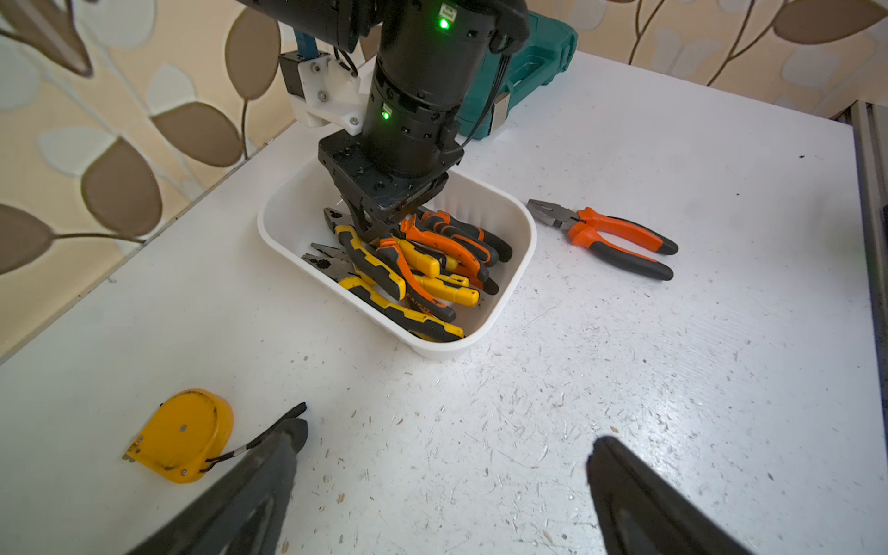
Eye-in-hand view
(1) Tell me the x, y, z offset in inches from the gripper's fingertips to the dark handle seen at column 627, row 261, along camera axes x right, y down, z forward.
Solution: (7.4, -2.5, 8.8)
